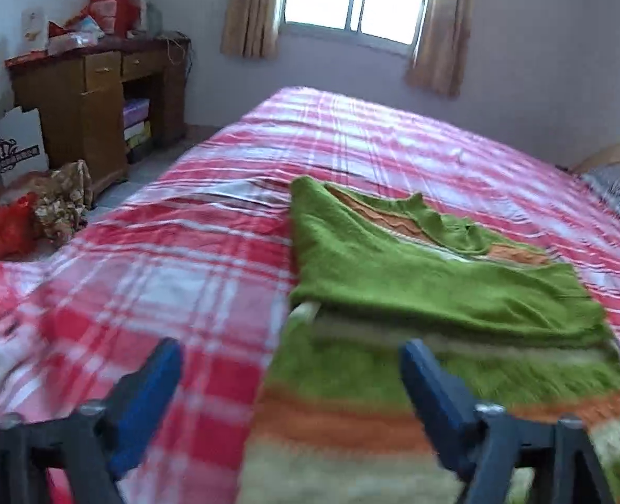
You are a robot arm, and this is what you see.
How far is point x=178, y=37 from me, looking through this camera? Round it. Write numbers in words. sixty-five inches
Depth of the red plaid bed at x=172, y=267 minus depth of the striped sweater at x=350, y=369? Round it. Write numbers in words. two inches
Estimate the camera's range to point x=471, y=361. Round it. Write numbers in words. nine inches
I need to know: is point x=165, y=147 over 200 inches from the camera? no
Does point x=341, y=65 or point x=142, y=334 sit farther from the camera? point x=341, y=65
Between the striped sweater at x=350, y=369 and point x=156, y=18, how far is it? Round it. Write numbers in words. one hundred inches
